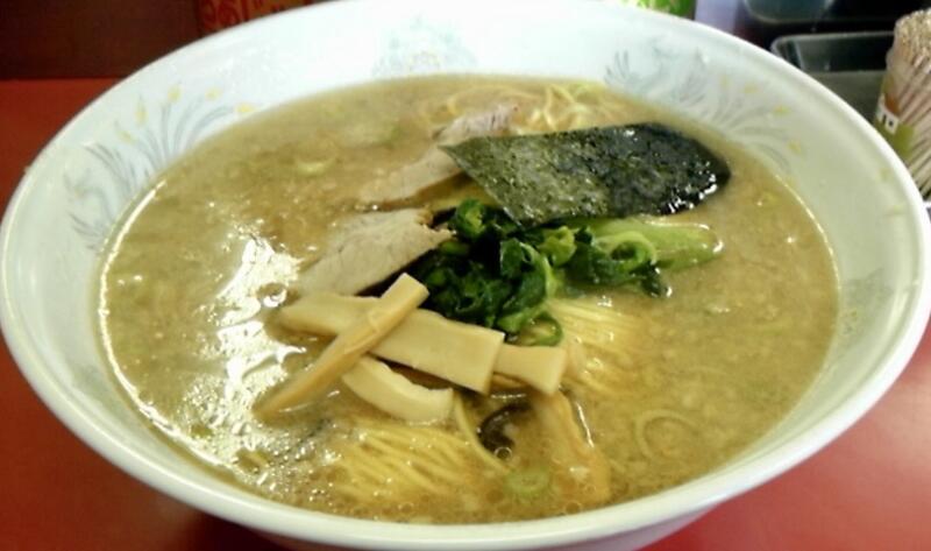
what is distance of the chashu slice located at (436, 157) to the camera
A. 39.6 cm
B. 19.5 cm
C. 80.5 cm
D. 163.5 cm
A
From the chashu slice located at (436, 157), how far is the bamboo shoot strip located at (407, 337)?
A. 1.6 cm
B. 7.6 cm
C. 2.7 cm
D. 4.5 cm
B
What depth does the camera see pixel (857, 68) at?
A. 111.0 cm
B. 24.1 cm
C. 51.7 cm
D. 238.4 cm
C
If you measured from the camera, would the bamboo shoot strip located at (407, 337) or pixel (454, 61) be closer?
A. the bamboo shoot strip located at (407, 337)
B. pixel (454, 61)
A
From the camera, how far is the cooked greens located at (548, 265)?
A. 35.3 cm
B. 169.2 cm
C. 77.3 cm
A
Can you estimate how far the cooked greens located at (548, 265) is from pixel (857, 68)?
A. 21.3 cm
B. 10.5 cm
A
